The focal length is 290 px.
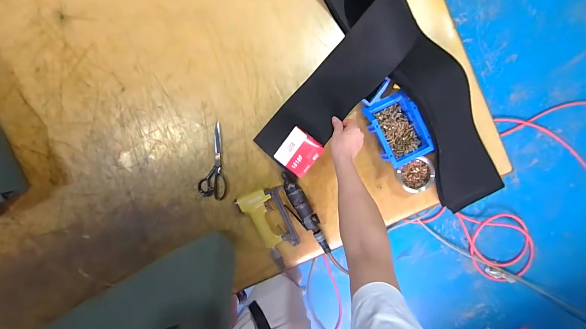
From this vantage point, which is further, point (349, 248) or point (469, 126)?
point (469, 126)

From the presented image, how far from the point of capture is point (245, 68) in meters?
0.843

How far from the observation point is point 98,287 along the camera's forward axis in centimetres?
90.1

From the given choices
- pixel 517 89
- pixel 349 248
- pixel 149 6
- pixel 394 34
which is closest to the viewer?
pixel 349 248

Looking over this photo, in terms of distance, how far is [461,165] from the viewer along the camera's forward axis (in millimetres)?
850

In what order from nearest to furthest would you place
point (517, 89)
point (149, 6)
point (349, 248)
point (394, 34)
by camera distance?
1. point (349, 248)
2. point (394, 34)
3. point (149, 6)
4. point (517, 89)

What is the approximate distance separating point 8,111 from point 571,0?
2314 mm

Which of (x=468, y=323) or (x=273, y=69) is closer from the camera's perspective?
(x=273, y=69)

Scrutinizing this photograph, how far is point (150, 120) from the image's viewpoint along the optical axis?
852 millimetres

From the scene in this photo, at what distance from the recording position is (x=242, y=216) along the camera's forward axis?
33.72 inches

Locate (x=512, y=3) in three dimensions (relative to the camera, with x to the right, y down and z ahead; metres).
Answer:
(1.062, -0.777, 1.422)

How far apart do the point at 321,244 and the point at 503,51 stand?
1.342 metres

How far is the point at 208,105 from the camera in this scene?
0.849m

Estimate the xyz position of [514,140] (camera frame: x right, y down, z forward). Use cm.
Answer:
(111.2, -12.3, 147.4)

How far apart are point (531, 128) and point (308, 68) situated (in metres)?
1.267

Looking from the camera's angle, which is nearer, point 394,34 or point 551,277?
point 394,34

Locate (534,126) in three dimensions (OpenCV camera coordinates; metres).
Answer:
(1.176, -0.185, 1.432)

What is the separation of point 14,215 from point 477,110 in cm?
137.2

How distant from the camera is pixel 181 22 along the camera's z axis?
822 mm

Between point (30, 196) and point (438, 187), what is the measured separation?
1180mm

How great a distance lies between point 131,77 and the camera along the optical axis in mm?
839

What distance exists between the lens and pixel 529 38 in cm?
141.5

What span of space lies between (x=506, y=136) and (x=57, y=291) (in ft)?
6.420
